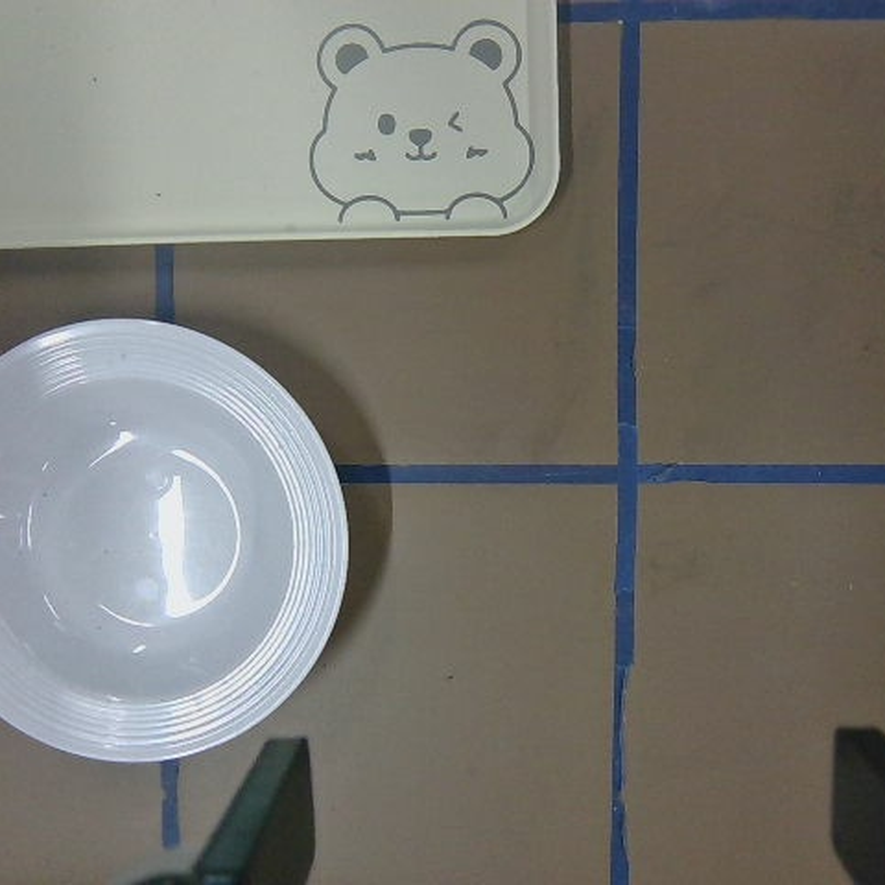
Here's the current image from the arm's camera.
Input: Relative move from jaws to the tray seen at column 133, row 165? Measure in meters.
Output: 0.205 m to the left, 0.176 m up, 0.300 m forward
Input: Relative to the gripper, how far over to the left or right is the round plate seen at column 128, row 533? Measure in meters.
Output: 0.211 m to the left
Input: Could you estimate how far the round plate seen at column 128, row 533 is from the camera? Measure in meters.
Output: 0.448 m
